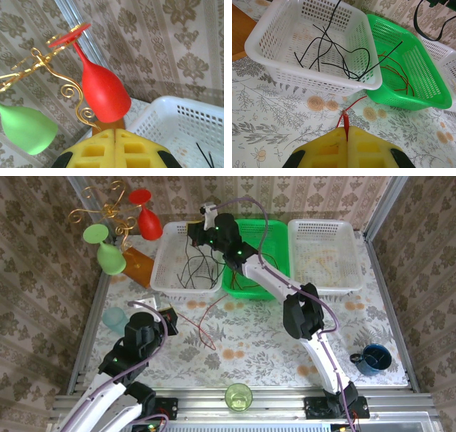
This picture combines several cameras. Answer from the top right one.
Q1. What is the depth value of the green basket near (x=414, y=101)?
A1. 12.7 inches

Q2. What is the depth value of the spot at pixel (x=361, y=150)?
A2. 2.8 inches

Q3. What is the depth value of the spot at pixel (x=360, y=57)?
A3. 15.4 inches

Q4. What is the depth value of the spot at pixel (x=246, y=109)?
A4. 10.2 inches

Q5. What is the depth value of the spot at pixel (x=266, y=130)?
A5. 9.9 inches

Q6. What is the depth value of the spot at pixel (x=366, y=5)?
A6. 21.1 inches

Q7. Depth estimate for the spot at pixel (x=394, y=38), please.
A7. 23.3 inches

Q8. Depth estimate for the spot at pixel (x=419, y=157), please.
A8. 13.8 inches

